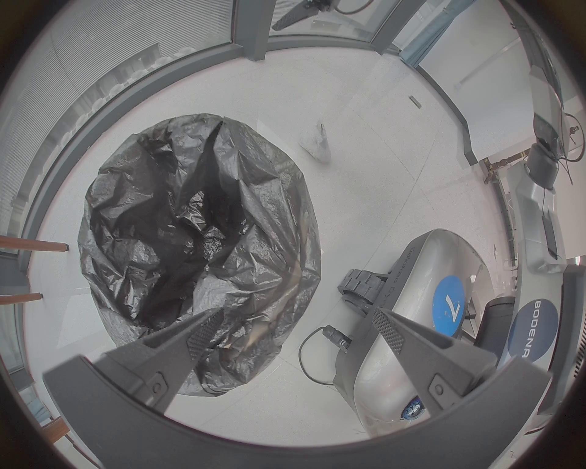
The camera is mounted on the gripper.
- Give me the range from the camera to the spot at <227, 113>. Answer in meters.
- 0.38m
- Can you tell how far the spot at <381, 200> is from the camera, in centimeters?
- 47cm
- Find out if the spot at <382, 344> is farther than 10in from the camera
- No
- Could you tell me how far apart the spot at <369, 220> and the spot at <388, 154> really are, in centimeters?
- 31cm
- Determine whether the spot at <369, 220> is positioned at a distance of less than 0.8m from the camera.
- Yes
